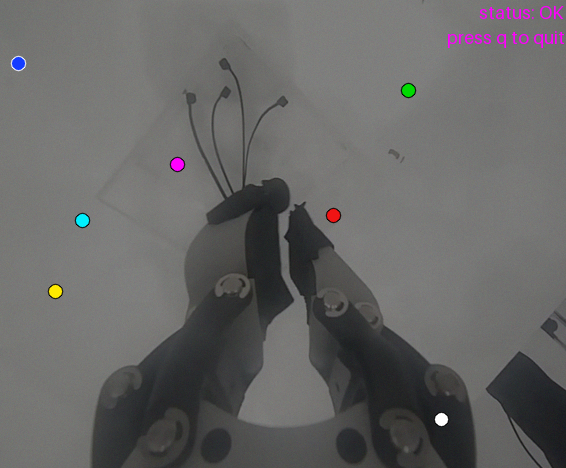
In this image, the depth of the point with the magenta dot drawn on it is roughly 180 millimeters.
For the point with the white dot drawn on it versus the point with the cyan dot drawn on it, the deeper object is the point with the cyan dot drawn on it.
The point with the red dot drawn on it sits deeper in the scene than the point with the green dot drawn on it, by 38 millimeters.
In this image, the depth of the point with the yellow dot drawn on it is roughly 221 millimeters.
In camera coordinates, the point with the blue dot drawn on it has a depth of 150 millimeters.
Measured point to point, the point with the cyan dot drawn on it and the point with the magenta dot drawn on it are 71 millimeters apart.
